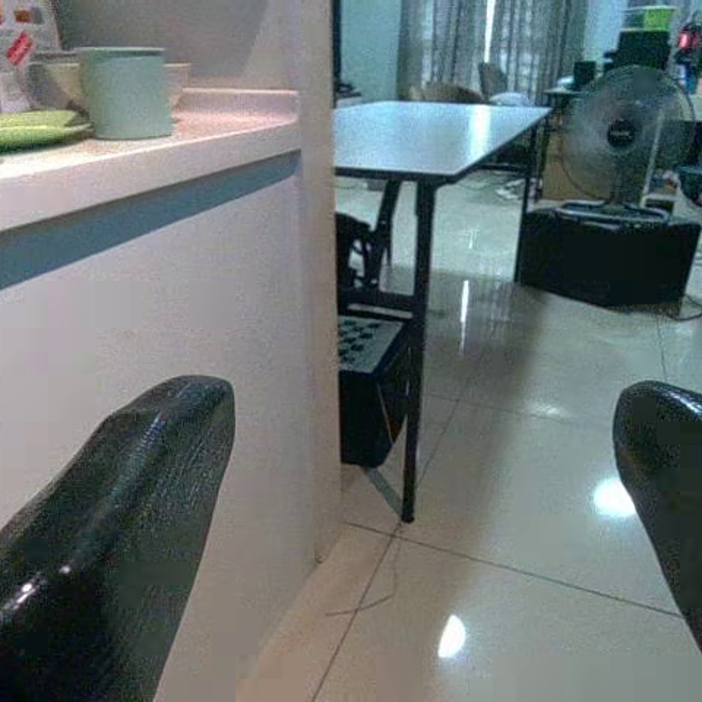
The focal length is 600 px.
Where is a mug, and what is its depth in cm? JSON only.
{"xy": [125, 92], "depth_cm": 55.6}
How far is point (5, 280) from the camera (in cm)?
42.0
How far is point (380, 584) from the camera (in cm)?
103.0
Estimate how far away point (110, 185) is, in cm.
48.0
